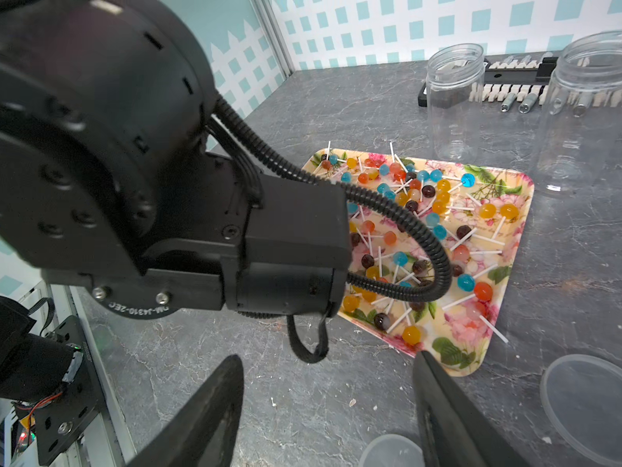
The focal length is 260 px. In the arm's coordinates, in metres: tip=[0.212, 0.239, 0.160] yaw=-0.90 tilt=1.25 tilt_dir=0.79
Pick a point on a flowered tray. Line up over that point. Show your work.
Flowered tray: pixel (448, 326)
Where the gripper would land: (395, 438)
Offset right in the image ≈ 0.058 m
Offset up in the image ≈ 0.069 m
Image right, in the arm's axes = (cos(yaw), sin(yaw)) = (cos(-0.90), sin(-0.90)) = (0.622, -0.783)
Image up, in the arm's axes = (-sin(yaw), cos(yaw)) = (0.783, 0.622)
Move = offset right × image right + offset up × image up = 0.058 × (0.622, -0.783) + 0.069 × (0.783, 0.622) = (0.090, -0.002) m
Target = tip + move = (0.212, 0.239) + (0.090, -0.002) = (0.302, 0.237) m
Length of the move = √(0.090² + (-0.002)²) = 0.090 m
Lined up to begin with (within 0.02 m)? 0.090 ≥ 0.02, so no
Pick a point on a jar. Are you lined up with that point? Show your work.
Jar: pixel (601, 70)
Where the gripper would land: (395, 438)
Offset right in the image ≈ 0.207 m
Offset up in the image ≈ 0.187 m
Image right, in the arm's axes = (cos(yaw), sin(yaw)) = (cos(-0.90), sin(-0.90)) = (0.622, -0.783)
Image up, in the arm's axes = (-sin(yaw), cos(yaw)) = (0.783, 0.622)
Move = offset right × image right + offset up × image up = 0.207 × (0.622, -0.783) + 0.187 × (0.783, 0.622) = (0.275, -0.046) m
Target = tip + move = (0.212, 0.239) + (0.275, -0.046) = (0.487, 0.193) m
Length of the move = √(0.275² + (-0.046)²) = 0.279 m
Lined up (within 0.02 m)? 0.279 ≥ 0.02, so no
